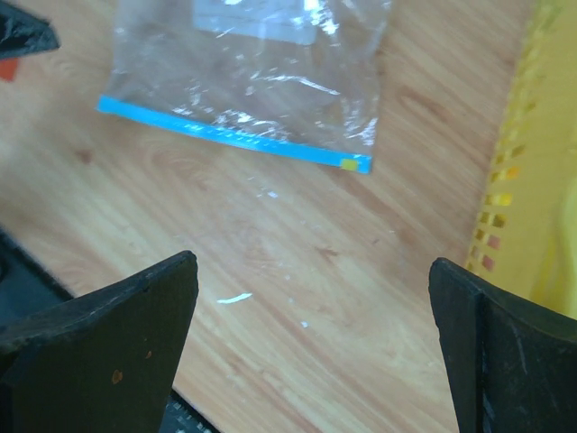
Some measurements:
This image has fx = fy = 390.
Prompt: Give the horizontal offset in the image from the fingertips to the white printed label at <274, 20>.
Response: Probably 4.5 centimeters to the left.

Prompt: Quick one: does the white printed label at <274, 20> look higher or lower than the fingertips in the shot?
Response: The white printed label at <274, 20> is higher in the shot.

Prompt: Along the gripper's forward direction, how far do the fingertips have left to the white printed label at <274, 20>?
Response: Close to 28.9 centimeters.

